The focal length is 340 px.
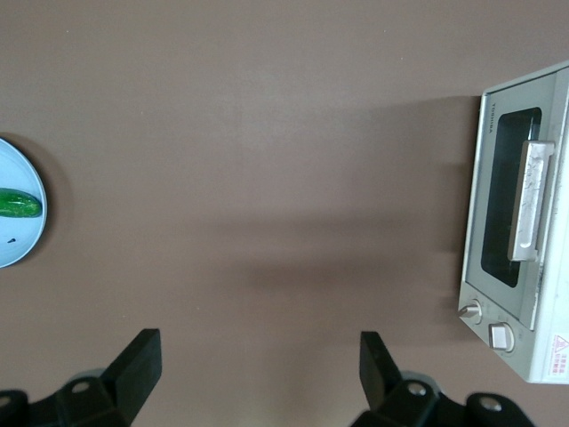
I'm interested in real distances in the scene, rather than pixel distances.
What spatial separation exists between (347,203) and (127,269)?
1.282 feet

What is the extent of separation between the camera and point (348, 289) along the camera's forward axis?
0.590 meters

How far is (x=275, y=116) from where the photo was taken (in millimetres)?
545

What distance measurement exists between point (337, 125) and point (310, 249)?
207 millimetres

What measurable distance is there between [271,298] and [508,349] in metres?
0.349

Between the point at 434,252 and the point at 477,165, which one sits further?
the point at 434,252

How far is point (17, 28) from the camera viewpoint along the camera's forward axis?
52.6 cm

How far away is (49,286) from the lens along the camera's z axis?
59.3 centimetres

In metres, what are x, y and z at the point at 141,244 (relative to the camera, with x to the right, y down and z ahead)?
(-0.249, 0.051, 0.580)

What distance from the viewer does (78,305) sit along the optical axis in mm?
598

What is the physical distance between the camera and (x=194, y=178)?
1.843 ft

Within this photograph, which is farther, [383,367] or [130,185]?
[130,185]

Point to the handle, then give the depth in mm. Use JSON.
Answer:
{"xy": [530, 200], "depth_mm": 374}

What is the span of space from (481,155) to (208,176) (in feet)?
1.402

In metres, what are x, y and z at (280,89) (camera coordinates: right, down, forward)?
(-0.013, -0.196, 0.539)

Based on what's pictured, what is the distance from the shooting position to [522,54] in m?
0.526

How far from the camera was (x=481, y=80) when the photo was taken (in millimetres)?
533

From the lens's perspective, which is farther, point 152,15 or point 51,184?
point 51,184
